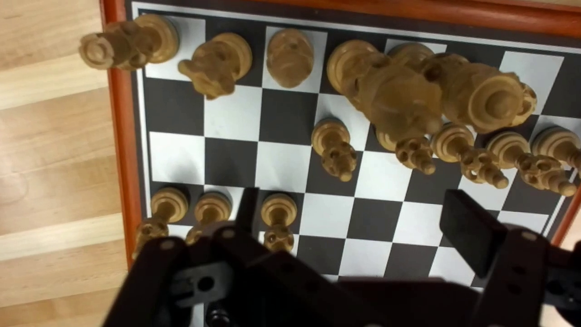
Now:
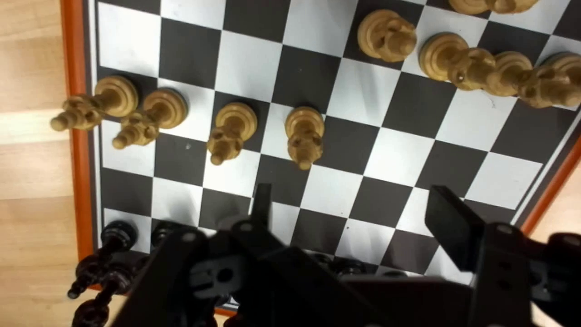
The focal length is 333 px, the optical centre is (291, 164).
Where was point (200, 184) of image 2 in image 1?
hidden
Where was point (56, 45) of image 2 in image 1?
[109, 163]
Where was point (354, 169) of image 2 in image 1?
[383, 237]
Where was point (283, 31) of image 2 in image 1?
[311, 136]
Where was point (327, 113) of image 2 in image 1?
[355, 196]
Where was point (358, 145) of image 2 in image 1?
[385, 218]
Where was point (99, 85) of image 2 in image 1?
[154, 199]
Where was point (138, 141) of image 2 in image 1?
hidden
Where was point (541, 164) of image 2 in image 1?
[547, 215]
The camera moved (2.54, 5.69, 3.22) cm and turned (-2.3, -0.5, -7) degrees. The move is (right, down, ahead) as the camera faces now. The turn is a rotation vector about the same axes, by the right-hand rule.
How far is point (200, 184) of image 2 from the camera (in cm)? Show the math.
Match in image 1: hidden, so can't triangulate
Depth by eye ≈ 26.6 cm
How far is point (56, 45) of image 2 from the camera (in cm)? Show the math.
Match in image 1: (109, 163)
Lens distortion: small
With the camera's turn undone = (109, 163) rotated by (2.3, 0.5, 7) degrees = (115, 128)
Parallax in y = 128 − 45 = 83 px
Pixels from centre = 128 − 164 = -36 px
Depth = (focal length × move down − pixels from centre × move ahead) / parallax = (333 × 5.69 − (-36) × 3.22) / 83 = (1894.77 − (-115.92)) / 83 = 2010.69 / 83 = 24.2 cm
